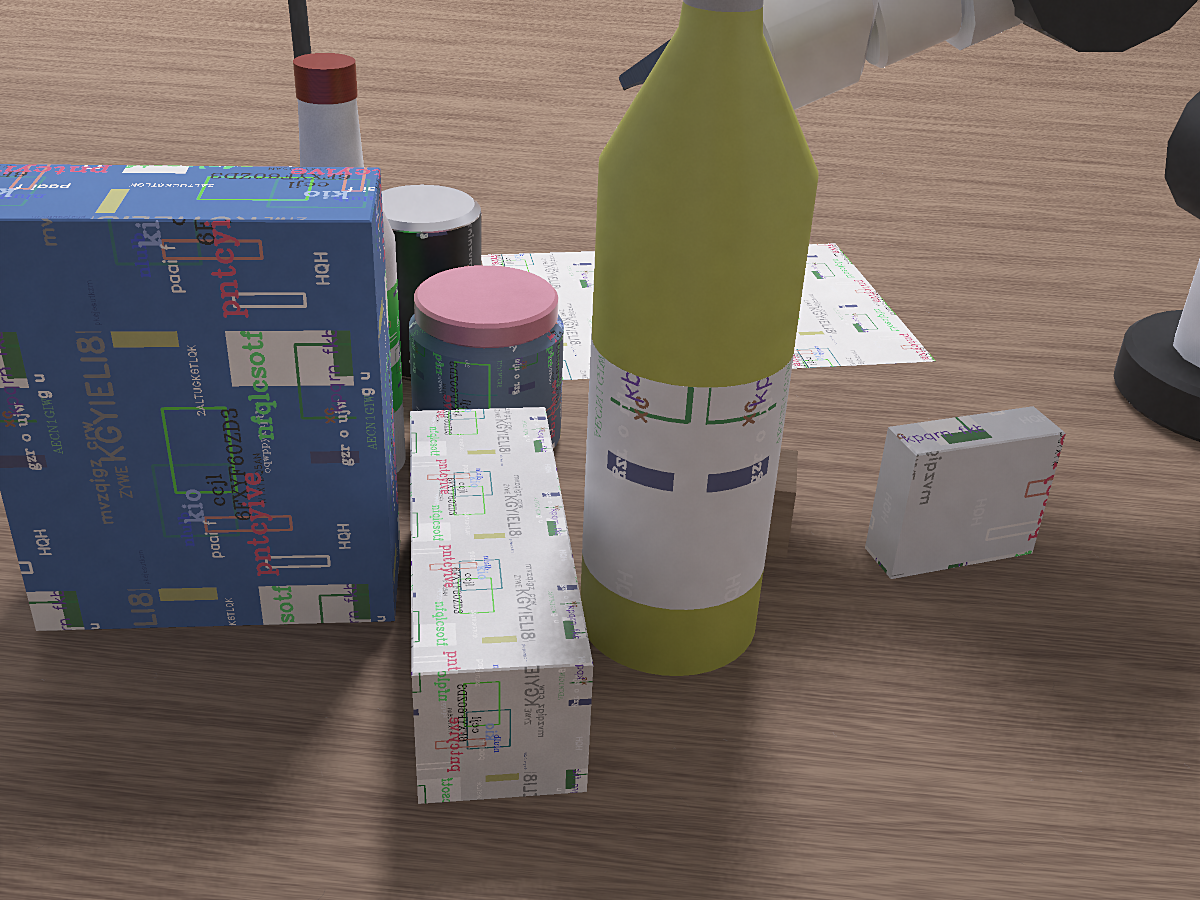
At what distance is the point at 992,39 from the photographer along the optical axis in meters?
1.675

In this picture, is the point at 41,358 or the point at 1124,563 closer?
the point at 41,358

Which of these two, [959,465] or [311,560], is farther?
[959,465]

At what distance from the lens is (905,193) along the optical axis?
1154mm

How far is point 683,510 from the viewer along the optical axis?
21.07 inches

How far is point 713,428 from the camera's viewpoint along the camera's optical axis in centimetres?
51.4

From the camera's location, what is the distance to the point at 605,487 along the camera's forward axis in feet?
1.804

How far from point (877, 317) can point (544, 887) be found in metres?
0.566

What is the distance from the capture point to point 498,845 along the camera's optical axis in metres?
0.497

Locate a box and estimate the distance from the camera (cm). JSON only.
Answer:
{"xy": [494, 611], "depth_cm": 50.8}

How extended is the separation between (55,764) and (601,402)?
0.903 feet

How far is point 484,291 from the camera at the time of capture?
708 millimetres

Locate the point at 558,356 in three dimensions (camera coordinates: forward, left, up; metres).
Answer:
(0.711, 0.024, 0.053)

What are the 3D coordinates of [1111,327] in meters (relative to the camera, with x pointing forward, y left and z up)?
(0.928, -0.381, 0.091)

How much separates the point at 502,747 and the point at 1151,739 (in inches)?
11.61

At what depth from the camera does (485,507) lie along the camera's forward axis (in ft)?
1.873

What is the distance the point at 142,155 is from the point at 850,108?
742mm

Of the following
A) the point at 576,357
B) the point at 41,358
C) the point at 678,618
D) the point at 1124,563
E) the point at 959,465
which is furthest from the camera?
the point at 576,357
